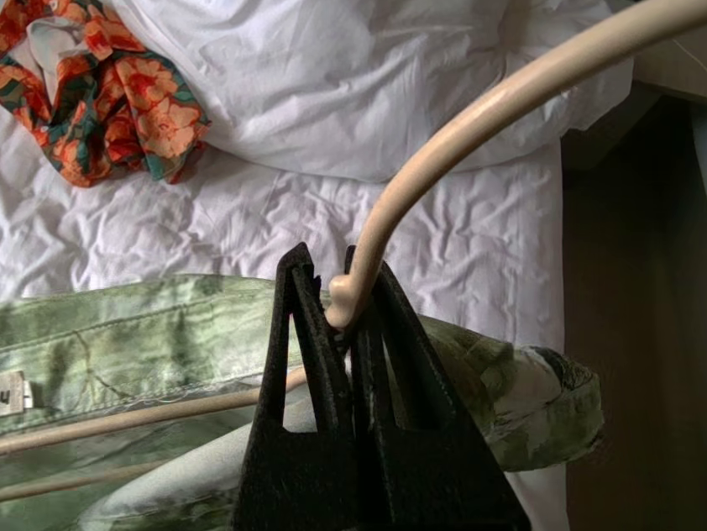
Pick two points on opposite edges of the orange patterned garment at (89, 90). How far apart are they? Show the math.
Real size ≈ 22.1 cm
Endpoints: (41, 146), (135, 39)
Apparent size = √((135 - 41)² + (146 - 39)²) = 142 px
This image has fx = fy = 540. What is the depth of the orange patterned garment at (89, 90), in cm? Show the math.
Depth = focal length × real size / apparent size = 540 × 22.1 / 142 = 84.0 cm
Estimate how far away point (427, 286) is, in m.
0.808
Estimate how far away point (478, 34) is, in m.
0.816
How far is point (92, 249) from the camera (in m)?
0.787
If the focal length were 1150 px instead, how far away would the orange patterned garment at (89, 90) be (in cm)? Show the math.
Depth = focal length × real size / apparent size = 1150 × 22.1 / 142 = 179.0 cm
